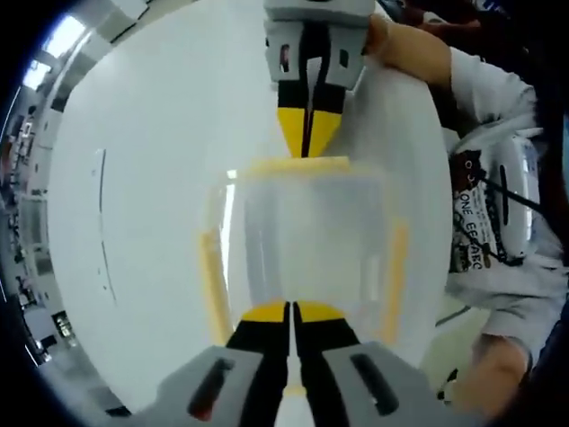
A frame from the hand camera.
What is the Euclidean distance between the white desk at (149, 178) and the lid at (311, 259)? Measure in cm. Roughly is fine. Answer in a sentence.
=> The direct distance between the white desk at (149, 178) and the lid at (311, 259) works out to 23 cm.
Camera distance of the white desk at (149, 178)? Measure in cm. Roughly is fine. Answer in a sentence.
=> The white desk at (149, 178) has a depth from the camera of 21 cm.
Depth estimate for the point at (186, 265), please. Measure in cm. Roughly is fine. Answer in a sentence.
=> The point at (186, 265) has a depth from the camera of 21 cm.
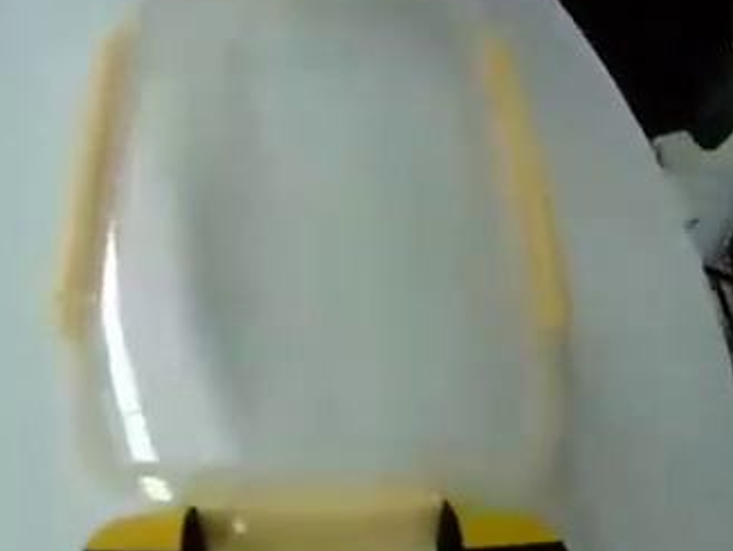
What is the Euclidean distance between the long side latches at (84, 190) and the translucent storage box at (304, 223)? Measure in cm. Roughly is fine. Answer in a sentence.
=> The direct distance between the long side latches at (84, 190) and the translucent storage box at (304, 223) works out to 11 cm.
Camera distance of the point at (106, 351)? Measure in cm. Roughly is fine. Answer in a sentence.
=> The point at (106, 351) has a depth from the camera of 18 cm.
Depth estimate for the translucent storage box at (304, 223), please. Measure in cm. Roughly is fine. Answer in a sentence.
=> The translucent storage box at (304, 223) has a depth from the camera of 19 cm.
